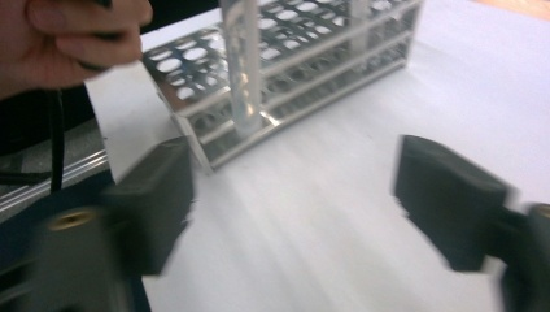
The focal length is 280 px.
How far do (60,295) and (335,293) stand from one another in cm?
15.8

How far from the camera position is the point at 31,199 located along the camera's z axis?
112.6 centimetres

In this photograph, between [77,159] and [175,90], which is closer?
[175,90]

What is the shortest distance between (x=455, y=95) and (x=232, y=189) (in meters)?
0.228

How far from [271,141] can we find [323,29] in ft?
0.344

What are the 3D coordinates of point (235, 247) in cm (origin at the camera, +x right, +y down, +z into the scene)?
(-2.8, 6.5, 20.0)

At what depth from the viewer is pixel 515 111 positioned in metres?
0.247

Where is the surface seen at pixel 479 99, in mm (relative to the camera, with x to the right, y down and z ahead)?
(191, -52, 261)

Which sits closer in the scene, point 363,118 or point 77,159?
point 363,118

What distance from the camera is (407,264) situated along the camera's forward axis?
177 mm

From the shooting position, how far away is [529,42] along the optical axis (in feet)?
1.006

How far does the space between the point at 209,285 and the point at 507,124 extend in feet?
0.893

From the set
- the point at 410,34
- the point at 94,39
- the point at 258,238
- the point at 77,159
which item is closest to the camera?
the point at 94,39

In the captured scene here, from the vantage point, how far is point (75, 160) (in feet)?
3.892

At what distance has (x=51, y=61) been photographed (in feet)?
0.572

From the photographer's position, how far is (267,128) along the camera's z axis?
250 mm

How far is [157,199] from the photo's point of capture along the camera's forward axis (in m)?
0.073

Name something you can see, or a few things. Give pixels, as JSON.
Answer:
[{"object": "tube", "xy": [243, 72]}]
